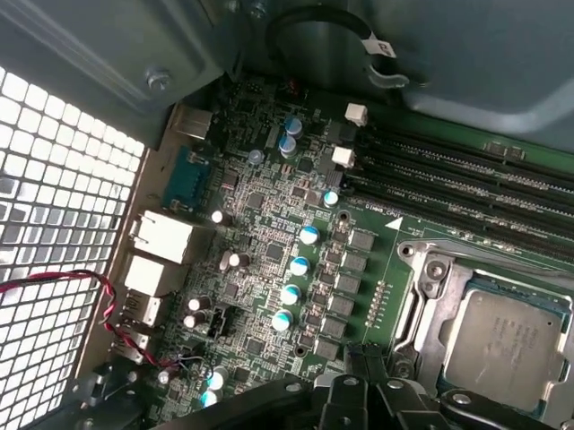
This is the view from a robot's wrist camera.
distance from camera to the surface at (299, 184):
6.7 inches.
depth reading for the surface at (163, 389):
6.8 inches.
the green board at (270, 225) camera distance:
6.8 inches.
distance camera to the surface at (371, 386):
4.5 inches.
